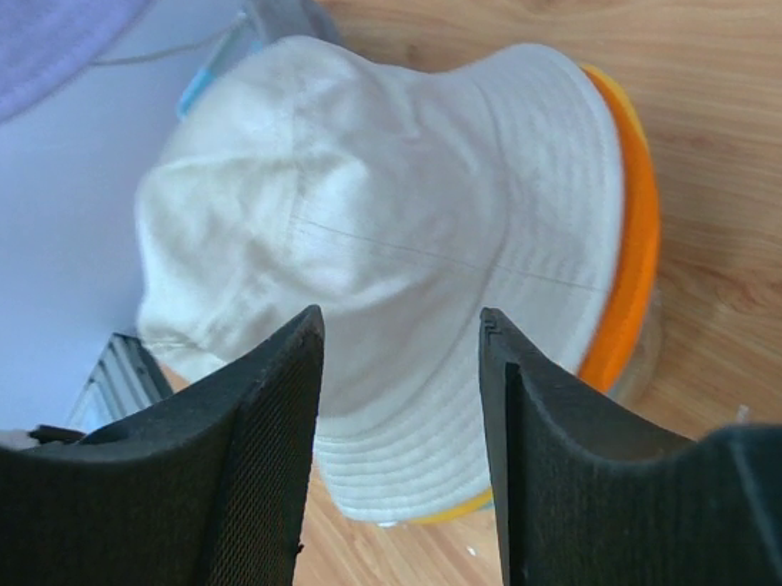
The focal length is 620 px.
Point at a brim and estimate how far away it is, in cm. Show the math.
Location: (401, 471)
Edge pixels: (411, 519), (563, 56)
Span in the image = sqrt((563 - 411)^2 + (519 - 56)^2) = 487 px
True span: about 21.8 cm
Distance = focal length * true span / span in the image = 620 * 21.8 / 487 = 27.8 cm
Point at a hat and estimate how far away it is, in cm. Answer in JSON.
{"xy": [390, 193], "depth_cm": 21.2}
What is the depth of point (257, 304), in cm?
20.8
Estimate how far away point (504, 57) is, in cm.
29.0
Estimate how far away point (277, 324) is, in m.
0.208
